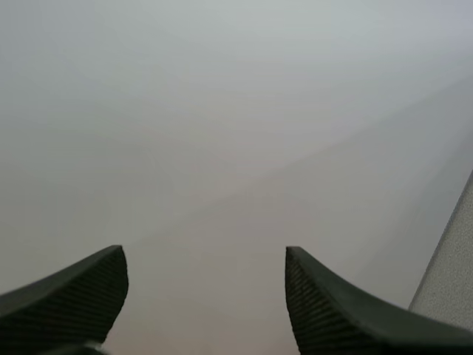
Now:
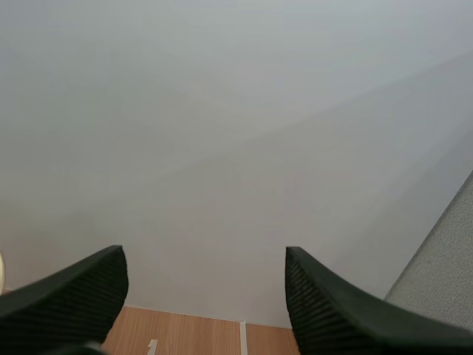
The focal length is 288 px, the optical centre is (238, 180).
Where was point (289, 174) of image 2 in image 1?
[281, 219]
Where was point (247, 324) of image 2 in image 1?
out of view
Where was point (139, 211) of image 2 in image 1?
[136, 268]
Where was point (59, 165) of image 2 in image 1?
[56, 228]
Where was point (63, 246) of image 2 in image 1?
hidden
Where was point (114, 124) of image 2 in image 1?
[109, 185]
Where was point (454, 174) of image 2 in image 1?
[441, 204]
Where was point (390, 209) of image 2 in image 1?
[385, 244]
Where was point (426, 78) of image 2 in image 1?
[397, 118]
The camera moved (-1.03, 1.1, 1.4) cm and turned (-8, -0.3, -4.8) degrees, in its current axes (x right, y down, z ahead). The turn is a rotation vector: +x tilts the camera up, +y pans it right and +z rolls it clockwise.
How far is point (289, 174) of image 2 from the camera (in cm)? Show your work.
Match in image 1: (281, 219)
Lens distortion: small
Corrected for the turn = (281, 219) rotated by (8, 0.3, 4.8) degrees = (280, 182)
Shift in x = 280 - 289 = -9 px, too small to triangulate
Depth ~ 41.8 cm
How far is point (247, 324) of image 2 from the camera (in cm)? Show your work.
Match in image 1: out of view, so can't triangulate
Depth ~ 57.2 cm
